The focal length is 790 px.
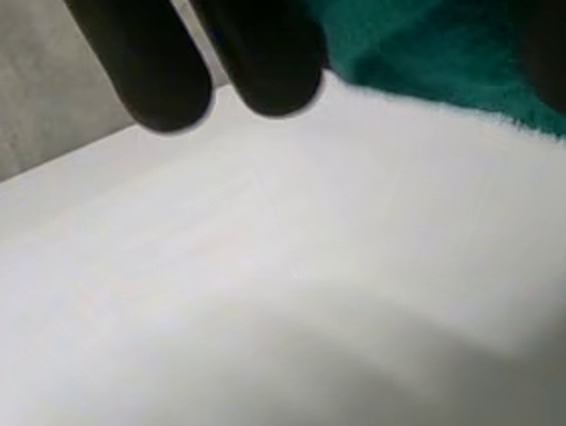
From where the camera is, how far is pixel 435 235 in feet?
0.86

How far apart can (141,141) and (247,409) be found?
35.6 cm

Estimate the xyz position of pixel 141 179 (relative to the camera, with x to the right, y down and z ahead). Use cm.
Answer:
(-7.8, -2.0, 45.1)

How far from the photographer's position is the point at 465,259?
0.25 metres

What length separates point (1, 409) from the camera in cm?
26.1

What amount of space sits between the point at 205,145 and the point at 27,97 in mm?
189

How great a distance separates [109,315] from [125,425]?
0.241ft

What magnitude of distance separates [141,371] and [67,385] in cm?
2.6

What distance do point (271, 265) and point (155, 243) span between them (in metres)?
0.08

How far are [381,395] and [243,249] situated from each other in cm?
11.4

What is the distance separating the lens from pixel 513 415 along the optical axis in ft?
0.62

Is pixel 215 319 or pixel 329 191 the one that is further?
pixel 329 191

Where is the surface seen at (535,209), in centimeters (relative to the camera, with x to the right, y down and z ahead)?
(8.5, -0.1, 26.0)

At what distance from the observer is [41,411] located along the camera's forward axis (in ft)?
0.82

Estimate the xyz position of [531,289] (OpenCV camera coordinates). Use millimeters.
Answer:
(72, 22, 226)

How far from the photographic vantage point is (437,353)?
0.699 ft

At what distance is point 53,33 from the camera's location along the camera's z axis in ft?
1.94

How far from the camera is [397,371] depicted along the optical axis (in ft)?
0.69

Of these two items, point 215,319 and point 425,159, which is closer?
point 215,319

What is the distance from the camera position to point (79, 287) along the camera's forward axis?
0.33 meters
